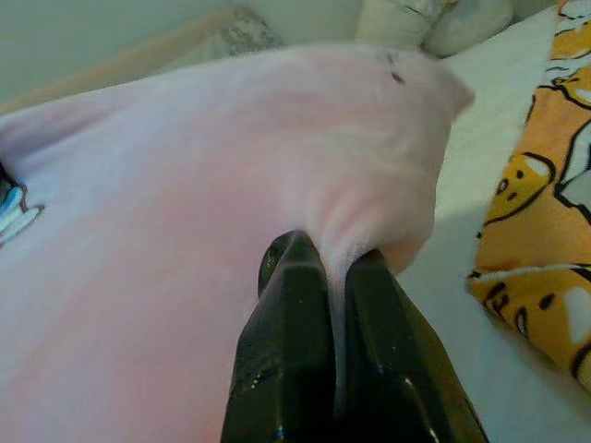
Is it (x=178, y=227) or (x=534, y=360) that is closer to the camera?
(x=178, y=227)

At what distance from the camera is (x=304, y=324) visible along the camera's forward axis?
6.2cm

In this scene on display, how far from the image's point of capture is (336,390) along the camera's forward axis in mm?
66

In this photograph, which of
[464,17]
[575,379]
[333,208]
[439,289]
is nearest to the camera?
[333,208]

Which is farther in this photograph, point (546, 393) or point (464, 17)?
point (464, 17)

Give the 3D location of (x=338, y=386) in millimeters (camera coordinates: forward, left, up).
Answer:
(66, -7, -29)

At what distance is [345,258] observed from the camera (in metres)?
0.078

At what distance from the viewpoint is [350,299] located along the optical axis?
0.228 feet

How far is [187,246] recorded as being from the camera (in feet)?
0.406

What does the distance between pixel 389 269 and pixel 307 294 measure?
1.8 cm

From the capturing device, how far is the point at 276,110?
0.165 m

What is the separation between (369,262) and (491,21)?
3.579 feet

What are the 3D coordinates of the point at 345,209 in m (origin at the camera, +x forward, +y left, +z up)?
(0.089, -0.012, 0.002)

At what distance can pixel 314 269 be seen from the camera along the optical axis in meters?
0.072

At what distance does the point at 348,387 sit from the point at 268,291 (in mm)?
22

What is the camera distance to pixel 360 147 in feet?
0.442

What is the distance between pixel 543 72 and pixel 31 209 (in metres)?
0.738

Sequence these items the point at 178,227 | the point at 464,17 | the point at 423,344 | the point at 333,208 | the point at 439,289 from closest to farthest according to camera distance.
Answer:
the point at 423,344
the point at 333,208
the point at 178,227
the point at 439,289
the point at 464,17

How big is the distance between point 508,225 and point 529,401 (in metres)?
0.182

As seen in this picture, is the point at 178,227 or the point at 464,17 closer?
the point at 178,227

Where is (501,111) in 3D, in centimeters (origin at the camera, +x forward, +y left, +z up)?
(59.4, -32.6, 17.4)

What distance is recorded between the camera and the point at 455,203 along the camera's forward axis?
1.512 ft

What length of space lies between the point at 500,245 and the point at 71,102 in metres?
0.360
